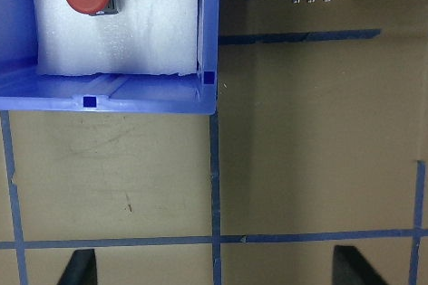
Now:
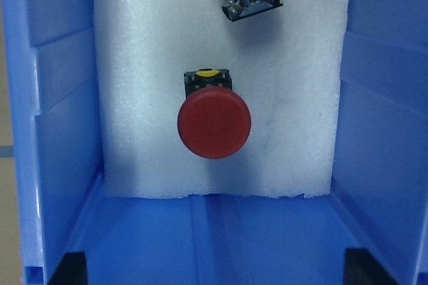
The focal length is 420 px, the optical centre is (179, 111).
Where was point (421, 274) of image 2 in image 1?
[205, 72]
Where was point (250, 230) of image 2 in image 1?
[129, 84]
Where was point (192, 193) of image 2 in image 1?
[99, 71]
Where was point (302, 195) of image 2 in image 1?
[177, 74]
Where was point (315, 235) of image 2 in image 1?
[173, 87]
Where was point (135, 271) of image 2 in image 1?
[40, 91]
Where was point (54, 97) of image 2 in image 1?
out of view
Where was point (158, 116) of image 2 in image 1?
[72, 13]
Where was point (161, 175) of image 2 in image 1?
[76, 58]
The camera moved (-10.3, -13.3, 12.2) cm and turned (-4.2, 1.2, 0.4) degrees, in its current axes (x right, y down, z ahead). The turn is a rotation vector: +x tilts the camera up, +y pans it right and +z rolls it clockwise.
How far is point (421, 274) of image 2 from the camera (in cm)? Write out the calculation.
Match in image 1: (205, 72)
Lens distortion: small
With the camera's turn undone = (205, 72) rotated by (4.2, -1.2, -0.4) degrees = (196, 41)
Shift in y = 41 - 274 = -233 px
Pixels from centre = 41 - 111 = -70 px
Depth = (focal length * move down - pixels from centre * move ahead) / shift = (420 * (-13.3) - (-70) * 12.2) / (-233) = (-5586 - (-854)) / (-233) = -4732 / (-233) = 20.3 cm
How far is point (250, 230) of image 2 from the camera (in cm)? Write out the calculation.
Match in image 1: (129, 84)
Lens distortion: small
With the camera's turn undone = (129, 84) rotated by (4.2, -1.2, -0.4) degrees = (119, 53)
Shift in y = 53 - 230 = -177 px
Pixels from centre = 53 - 111 = -58 px
Depth = (focal length * move down - pixels from centre * move ahead) / shift = (420 * (-13.3) - (-58) * 12.2) / (-177) = (-5586 - (-707.6)) / (-177) = -4878.4 / (-177) = 27.6 cm
